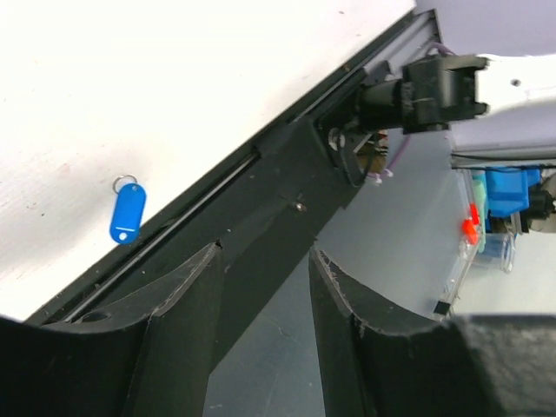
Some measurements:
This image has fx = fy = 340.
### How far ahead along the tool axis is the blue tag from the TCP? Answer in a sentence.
The forward distance from the fingertips along the gripper's pointing direction to the blue tag is 0.097 metres.

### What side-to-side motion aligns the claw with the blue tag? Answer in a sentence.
The left/right gap between the gripper fingers and the blue tag measures 0.110 metres to the left.

